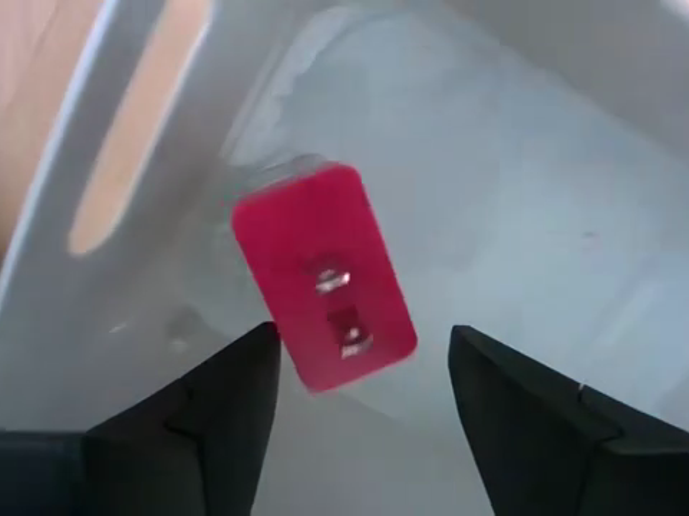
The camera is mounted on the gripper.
Prompt: Can you see a red plug block? Return a boolean.
Response: true

Prompt: Checking: how far is the surface at <56, 56> from my camera right now? Roughly is fine. Tell me briefly.
Response: The surface at <56, 56> sits about 5 in away.

Prompt: Say whether the surface at <348, 470> is located less than 20 in from the camera that shot this. Return a boolean.
Response: true

